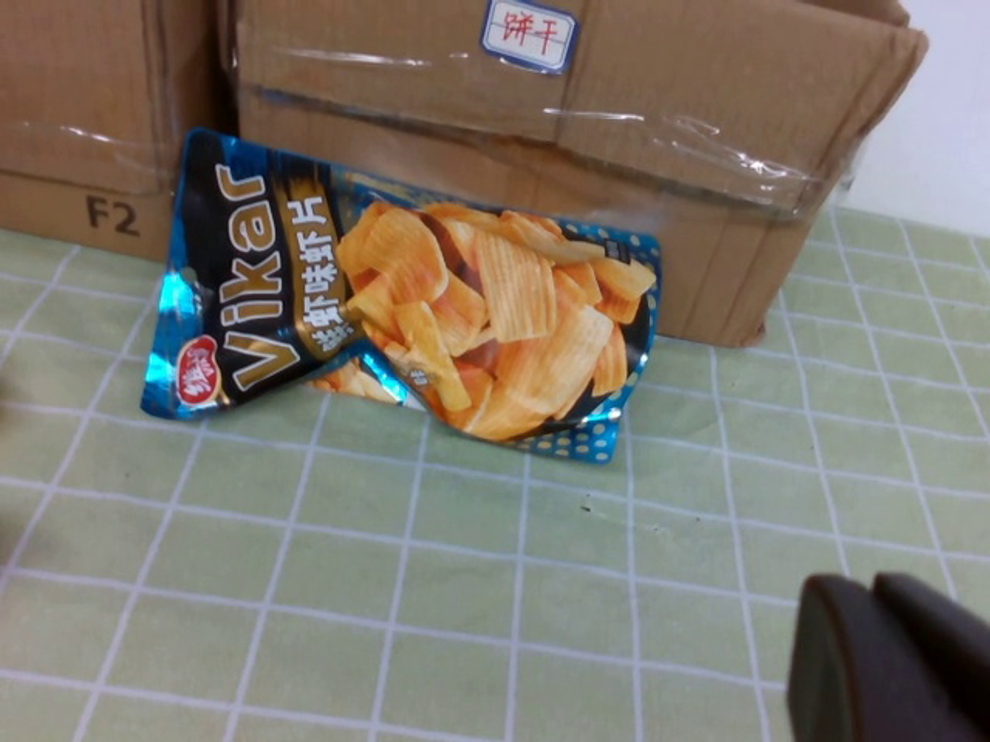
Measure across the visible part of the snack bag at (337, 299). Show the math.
Actual span ≈ 21.8 cm
Edge pixels: (167, 271), (649, 352)
Apparent span = √((649 - 167)² + (352 - 271)²) = 489 px
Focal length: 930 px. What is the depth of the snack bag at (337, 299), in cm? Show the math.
Distance = focal length · actual span / apparent span = 930 · 21.8 / 489 = 41.5 cm
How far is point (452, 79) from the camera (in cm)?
41.2
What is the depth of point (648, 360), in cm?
49.3
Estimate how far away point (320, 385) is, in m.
0.437
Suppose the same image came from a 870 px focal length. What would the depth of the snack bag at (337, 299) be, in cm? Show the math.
Distance = focal length · actual span / apparent span = 870 · 21.8 / 489 = 38.8 cm
